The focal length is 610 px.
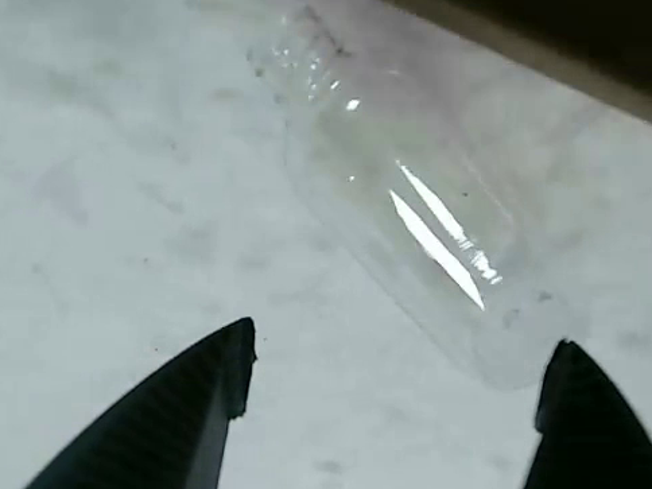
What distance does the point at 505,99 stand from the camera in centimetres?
17.9

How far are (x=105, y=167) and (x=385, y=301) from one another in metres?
0.097

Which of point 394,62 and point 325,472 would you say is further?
point 325,472

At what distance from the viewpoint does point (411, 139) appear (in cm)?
18.0

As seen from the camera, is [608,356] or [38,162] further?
[608,356]

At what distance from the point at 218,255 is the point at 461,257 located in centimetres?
7.8

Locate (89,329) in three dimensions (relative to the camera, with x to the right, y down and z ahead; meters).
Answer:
(-0.077, 0.027, 0.193)

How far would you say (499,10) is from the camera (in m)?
0.166

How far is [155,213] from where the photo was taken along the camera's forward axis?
179 millimetres

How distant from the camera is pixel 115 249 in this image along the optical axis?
18.2 centimetres

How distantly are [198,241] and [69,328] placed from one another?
5.2cm

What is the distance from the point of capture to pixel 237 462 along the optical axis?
223mm

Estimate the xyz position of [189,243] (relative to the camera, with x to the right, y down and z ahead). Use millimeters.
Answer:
(-42, 0, 184)

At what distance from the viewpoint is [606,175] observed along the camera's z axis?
19.2cm

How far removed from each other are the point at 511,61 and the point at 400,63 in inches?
1.21

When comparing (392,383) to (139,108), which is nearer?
(139,108)

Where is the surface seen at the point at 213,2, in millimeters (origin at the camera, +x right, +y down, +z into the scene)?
(-29, -62, 159)

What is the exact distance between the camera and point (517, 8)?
167 millimetres

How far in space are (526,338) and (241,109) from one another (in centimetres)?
12.6

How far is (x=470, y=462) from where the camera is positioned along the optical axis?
236mm

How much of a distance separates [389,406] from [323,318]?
4.6 centimetres
